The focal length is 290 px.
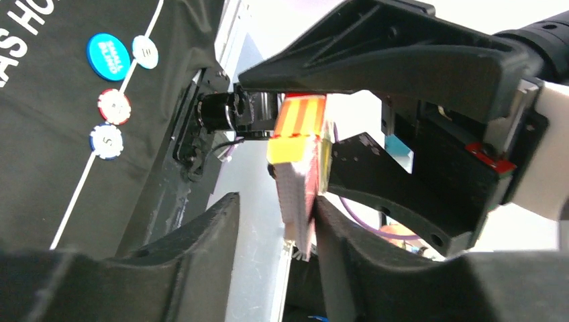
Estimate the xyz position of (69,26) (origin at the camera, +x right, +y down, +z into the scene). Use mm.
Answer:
(-210, -138, 287)

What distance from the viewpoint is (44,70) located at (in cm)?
26.7

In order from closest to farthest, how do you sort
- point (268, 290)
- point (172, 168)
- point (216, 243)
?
point (216, 243)
point (172, 168)
point (268, 290)

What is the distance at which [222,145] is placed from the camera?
49.1 centimetres

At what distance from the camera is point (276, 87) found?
15.0 cm

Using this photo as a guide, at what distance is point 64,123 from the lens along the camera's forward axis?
0.283 meters

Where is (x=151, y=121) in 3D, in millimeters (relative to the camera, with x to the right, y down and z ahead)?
(-170, -56, 383)

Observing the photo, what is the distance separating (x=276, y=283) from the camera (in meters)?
0.777

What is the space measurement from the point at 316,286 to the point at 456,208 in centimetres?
102.2

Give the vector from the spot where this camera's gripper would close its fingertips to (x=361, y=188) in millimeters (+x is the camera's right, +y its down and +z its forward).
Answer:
(51, -3, 24)

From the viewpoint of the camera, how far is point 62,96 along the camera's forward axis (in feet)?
0.924

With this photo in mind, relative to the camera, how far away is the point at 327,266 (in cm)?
9.7

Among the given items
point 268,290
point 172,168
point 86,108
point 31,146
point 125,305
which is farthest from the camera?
point 268,290

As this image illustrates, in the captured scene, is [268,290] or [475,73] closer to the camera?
[475,73]

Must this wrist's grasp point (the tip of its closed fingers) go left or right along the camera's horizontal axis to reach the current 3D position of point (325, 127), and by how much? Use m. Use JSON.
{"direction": "right", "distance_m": 0.024}

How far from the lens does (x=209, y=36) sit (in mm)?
466

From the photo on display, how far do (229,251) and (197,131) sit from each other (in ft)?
1.243

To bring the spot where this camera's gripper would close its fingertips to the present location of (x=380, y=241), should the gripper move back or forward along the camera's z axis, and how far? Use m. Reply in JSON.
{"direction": "back", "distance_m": 0.064}

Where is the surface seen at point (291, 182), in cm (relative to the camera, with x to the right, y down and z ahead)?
(0.5, 0.8, 12.2)

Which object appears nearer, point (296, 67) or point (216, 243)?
point (216, 243)

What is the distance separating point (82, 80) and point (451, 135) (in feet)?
1.110

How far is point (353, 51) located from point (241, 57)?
506 millimetres

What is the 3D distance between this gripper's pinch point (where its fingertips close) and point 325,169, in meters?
0.032

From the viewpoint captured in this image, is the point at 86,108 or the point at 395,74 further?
the point at 86,108

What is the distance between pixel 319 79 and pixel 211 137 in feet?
1.264

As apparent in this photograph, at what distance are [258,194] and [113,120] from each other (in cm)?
39.7

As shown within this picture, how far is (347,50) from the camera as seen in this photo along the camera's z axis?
0.143 meters
